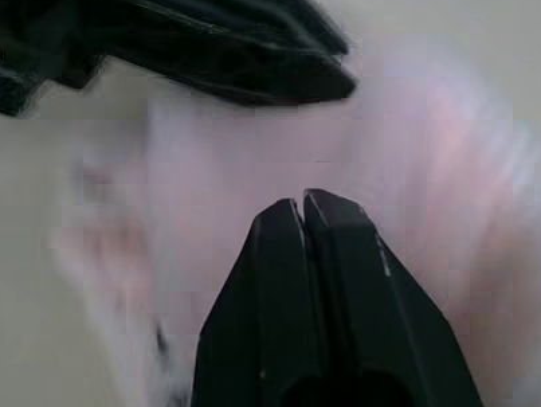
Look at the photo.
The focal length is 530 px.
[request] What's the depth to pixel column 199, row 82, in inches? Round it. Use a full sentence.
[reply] Relative to the camera, pixel column 199, row 82 sits at a depth of 6in.
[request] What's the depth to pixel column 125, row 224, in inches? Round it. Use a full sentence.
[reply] Relative to the camera, pixel column 125, row 224 sits at a depth of 7in.
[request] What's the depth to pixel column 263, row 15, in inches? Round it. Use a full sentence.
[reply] Relative to the camera, pixel column 263, row 15 sits at a depth of 5in.
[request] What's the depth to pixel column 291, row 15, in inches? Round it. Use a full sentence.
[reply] Relative to the camera, pixel column 291, row 15 sits at a depth of 6in.
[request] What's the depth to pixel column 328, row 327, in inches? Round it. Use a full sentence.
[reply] Relative to the camera, pixel column 328, row 327 sits at a depth of 3in.
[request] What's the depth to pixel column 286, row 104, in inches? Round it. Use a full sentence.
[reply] Relative to the camera, pixel column 286, row 104 sits at a depth of 6in.
